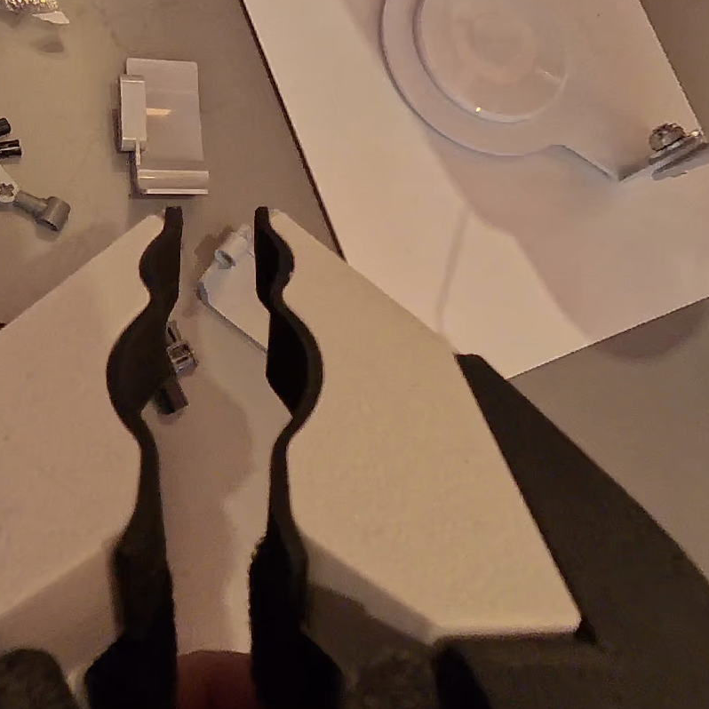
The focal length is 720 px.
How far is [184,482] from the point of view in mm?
208

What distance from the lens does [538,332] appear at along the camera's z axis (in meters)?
0.26

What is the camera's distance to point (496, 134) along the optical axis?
0.27 metres

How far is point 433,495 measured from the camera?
0.08 m

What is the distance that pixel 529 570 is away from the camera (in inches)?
2.94

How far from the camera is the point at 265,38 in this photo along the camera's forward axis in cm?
23.7

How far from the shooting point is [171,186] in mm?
201

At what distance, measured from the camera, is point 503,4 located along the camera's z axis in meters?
0.27

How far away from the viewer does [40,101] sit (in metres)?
0.20
